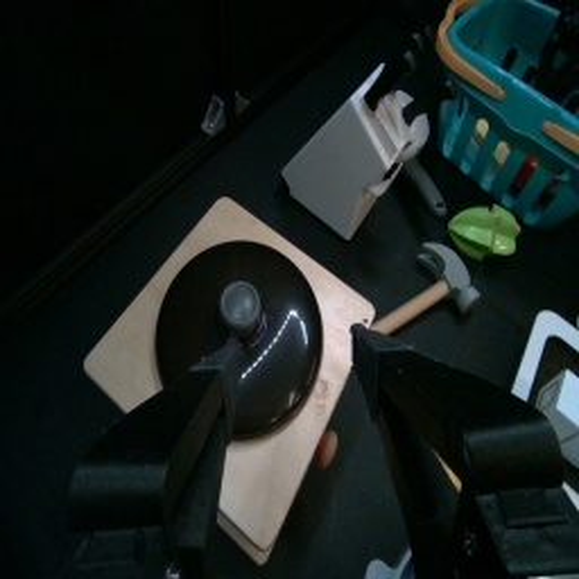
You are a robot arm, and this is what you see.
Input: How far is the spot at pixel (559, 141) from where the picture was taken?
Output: About 0.426 metres
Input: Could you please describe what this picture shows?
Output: A gripper reaches over a dark surface holding a board with a dark lid on it, a hammer, a knife block, a green fruit-like object and a teal basket.
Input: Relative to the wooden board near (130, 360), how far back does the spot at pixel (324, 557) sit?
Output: About 0.083 metres
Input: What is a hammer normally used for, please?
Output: Driving in nails
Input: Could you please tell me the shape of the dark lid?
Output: Round, slightly domed
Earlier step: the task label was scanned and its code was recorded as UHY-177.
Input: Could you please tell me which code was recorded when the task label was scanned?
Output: The recorded code was UHY-177.
